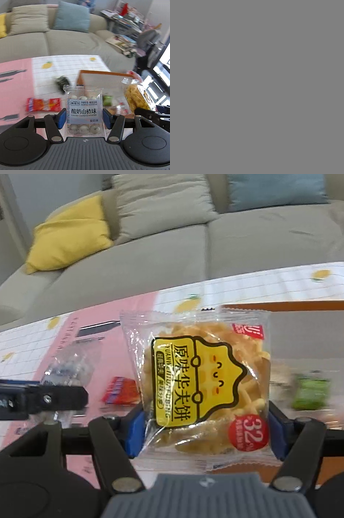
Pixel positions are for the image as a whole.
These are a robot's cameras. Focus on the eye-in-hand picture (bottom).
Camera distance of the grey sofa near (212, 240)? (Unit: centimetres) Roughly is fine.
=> Depth: 90 centimetres.
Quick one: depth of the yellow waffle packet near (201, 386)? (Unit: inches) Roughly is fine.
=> About 5 inches from the camera.
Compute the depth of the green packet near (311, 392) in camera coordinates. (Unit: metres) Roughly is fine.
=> 0.32 metres or so.
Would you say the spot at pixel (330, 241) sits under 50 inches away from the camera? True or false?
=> true
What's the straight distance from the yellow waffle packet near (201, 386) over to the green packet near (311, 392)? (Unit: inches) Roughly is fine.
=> Somewhere around 10 inches.
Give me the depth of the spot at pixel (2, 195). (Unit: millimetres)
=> Depth: 2354 millimetres.
